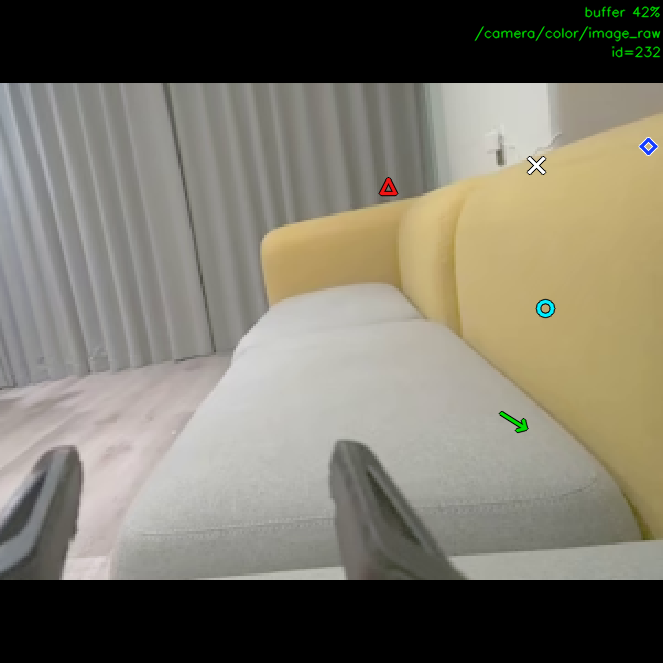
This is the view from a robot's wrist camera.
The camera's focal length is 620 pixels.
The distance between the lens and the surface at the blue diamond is 28.5 inches.
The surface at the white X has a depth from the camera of 45.9 inches.
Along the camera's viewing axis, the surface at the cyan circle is 38.2 inches out.
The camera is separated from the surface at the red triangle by 150.8 inches.
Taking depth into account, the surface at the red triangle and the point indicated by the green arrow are 125.3 inches apart.
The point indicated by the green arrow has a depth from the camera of 31.0 inches.
